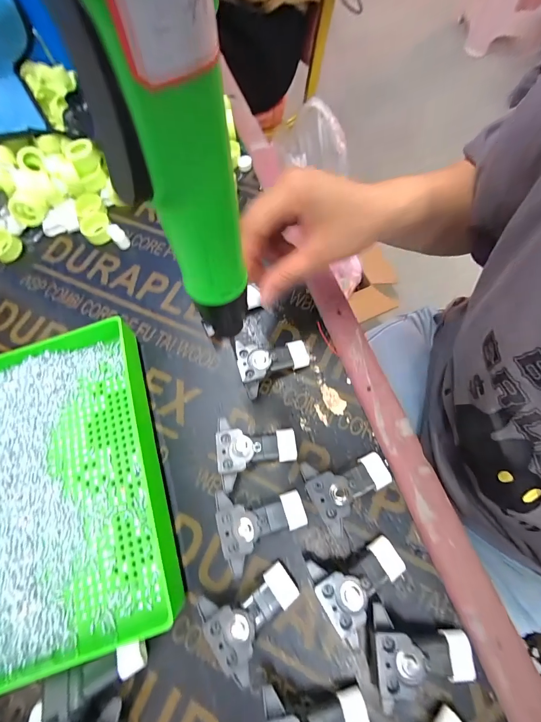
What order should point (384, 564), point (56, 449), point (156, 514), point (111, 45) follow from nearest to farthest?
1. point (111, 45)
2. point (384, 564)
3. point (156, 514)
4. point (56, 449)

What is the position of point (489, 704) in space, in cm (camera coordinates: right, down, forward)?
(14.5, 22.7, 20.6)

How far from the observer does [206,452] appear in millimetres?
277

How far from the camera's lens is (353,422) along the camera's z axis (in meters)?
0.277

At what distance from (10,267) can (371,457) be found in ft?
1.490

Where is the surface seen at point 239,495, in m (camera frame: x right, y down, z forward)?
(-0.026, 0.114, 0.263)

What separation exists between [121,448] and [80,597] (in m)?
0.110

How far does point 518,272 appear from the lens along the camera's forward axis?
8.73 inches

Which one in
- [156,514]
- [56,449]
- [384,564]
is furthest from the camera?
[56,449]

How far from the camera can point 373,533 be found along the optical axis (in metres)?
0.248

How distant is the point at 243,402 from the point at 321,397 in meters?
0.072

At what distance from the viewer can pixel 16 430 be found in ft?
0.889

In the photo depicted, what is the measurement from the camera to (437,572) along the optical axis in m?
0.232

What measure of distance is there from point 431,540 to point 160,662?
0.714 ft

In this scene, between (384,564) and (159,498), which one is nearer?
(384,564)

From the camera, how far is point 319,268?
23.4 centimetres

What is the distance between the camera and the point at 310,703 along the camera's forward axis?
208 millimetres

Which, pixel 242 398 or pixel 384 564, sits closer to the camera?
pixel 384 564

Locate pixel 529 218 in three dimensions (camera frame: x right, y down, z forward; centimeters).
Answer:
(18.3, -10.1, 22.0)

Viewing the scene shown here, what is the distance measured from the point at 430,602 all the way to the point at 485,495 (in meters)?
0.113

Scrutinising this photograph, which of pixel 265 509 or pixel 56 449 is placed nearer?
pixel 265 509

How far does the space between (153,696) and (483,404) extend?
13.05 inches

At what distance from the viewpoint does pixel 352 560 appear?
0.243m
